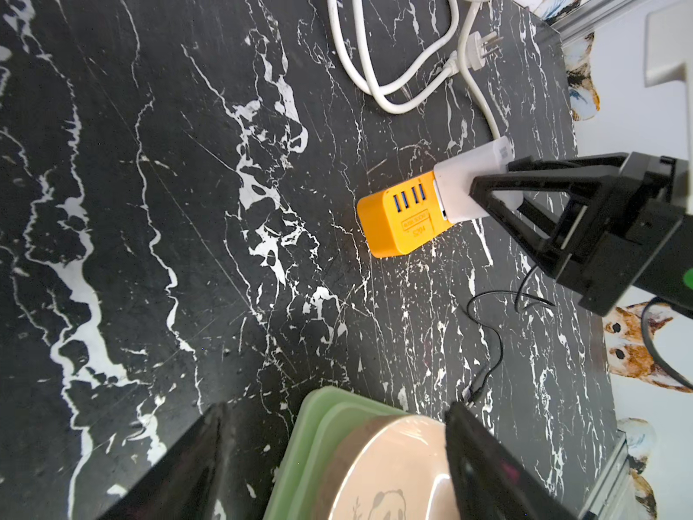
Q: Estimate the real-world distance between the spot at <122, 188> and the spot at <47, 167>.
A: 2.9 cm
Q: Depth check: is the spot at <65, 334> in front of the spot at <632, 372> from the camera's point of view? (Y/N)
A: Y
Q: Find the depth of the spot at <309, 339>.
A: 20.4 cm
Q: Tell me the distance between the camera and the spot at <47, 167>.
A: 13.0 cm
